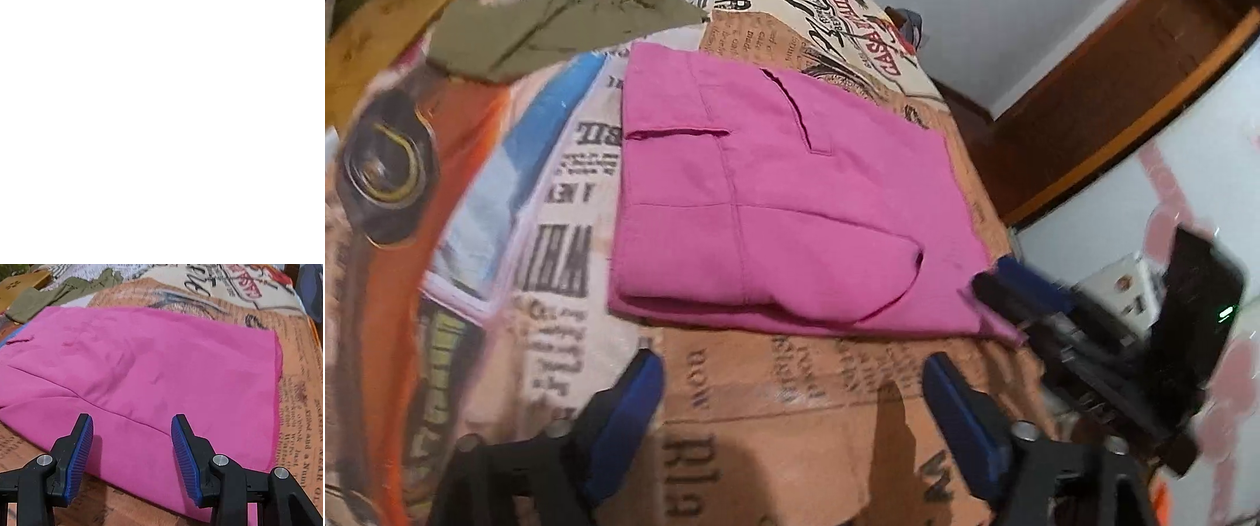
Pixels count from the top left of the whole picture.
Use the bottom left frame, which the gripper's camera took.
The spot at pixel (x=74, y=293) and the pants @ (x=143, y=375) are 41.3 cm apart.
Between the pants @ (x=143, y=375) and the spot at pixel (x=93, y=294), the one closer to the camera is the pants @ (x=143, y=375).
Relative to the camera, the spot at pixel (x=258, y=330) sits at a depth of 28.8 cm.
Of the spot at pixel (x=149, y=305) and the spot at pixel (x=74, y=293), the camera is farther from the spot at pixel (x=74, y=293).
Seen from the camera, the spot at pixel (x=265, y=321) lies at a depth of 31.2 cm.
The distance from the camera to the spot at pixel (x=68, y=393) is 15.0 cm.
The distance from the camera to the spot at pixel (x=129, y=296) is 31.9 cm.
